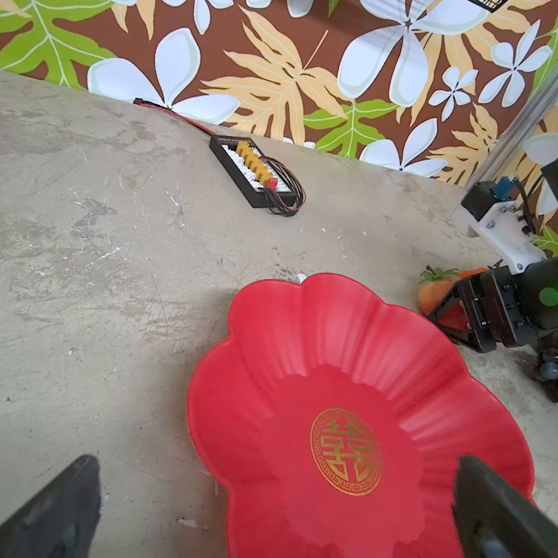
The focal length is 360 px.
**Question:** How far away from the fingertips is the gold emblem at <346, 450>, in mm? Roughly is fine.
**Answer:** 202 millimetres.

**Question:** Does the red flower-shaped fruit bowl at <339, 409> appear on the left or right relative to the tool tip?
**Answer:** Right.

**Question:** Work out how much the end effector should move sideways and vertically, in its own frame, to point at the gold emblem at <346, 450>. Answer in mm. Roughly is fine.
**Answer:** Right: 54 millimetres and down: 147 millimetres.

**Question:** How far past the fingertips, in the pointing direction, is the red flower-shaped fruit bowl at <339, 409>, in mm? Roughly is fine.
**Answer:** 157 millimetres.

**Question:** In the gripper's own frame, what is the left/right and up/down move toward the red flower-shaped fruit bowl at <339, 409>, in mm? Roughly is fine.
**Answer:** Right: 53 millimetres and down: 139 millimetres.

